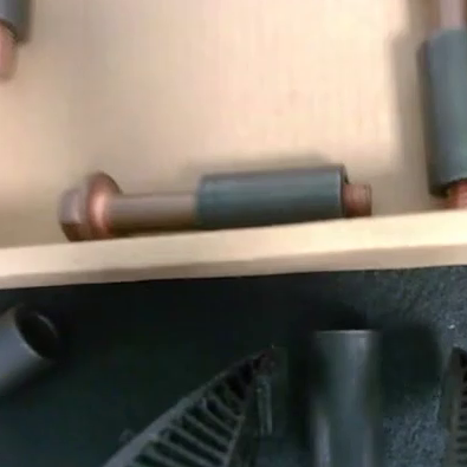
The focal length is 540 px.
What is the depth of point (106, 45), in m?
0.16
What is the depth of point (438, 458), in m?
0.14
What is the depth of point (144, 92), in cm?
16.0
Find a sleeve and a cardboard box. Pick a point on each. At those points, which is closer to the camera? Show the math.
Sleeve: at (345, 407), depth ≈ 12.9 cm
Cardboard box: at (285, 251), depth ≈ 10.1 cm
Comparison: 10.1 < 12.9
Closer to the camera: cardboard box
